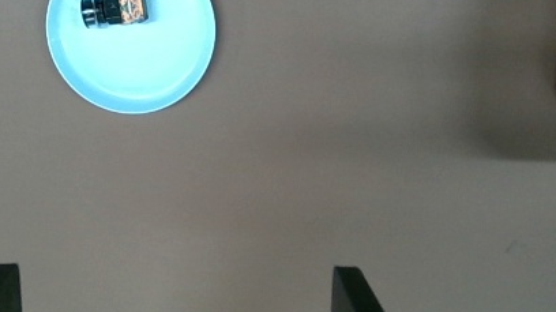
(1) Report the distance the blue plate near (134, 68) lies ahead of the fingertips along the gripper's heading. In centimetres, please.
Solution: 44 centimetres
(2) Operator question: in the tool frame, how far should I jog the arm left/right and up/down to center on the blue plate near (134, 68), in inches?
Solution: left 3 inches, then up 2 inches
